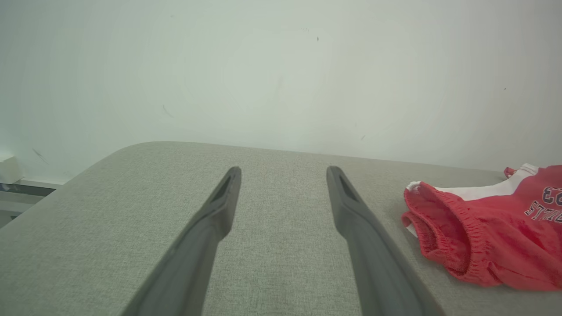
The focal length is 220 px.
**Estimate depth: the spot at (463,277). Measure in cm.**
21.2 cm.

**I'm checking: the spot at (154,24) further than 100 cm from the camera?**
No.

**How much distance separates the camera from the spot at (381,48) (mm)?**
538 mm.

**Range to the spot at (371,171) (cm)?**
41.8 cm.

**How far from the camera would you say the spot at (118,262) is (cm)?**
20.8 cm.

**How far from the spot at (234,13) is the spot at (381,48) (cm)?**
37.4 cm.

